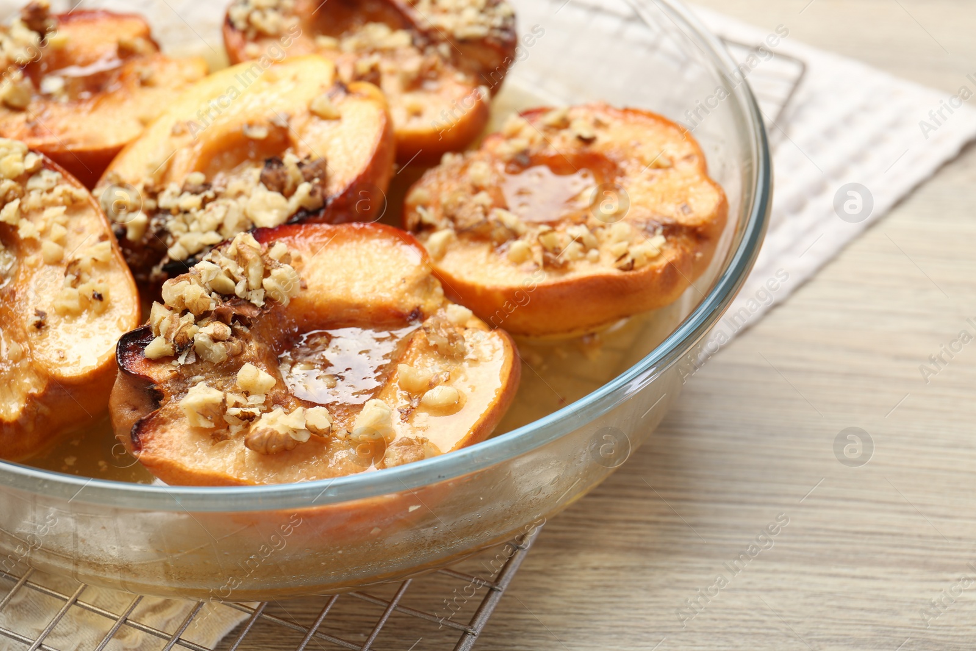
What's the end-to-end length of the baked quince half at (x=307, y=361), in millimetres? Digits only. 80
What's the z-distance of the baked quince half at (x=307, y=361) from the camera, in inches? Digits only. 11.4
